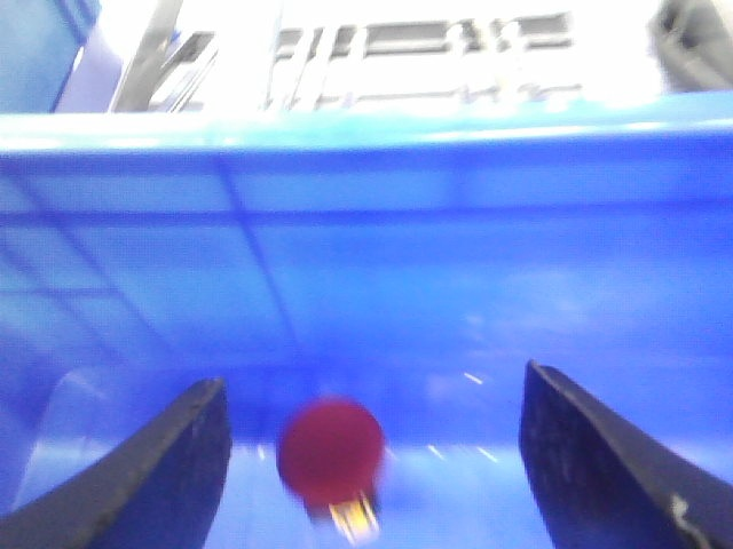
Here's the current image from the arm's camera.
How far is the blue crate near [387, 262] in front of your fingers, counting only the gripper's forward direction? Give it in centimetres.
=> 10.9
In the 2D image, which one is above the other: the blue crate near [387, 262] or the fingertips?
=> the blue crate near [387, 262]
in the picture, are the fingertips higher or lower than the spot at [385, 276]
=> lower
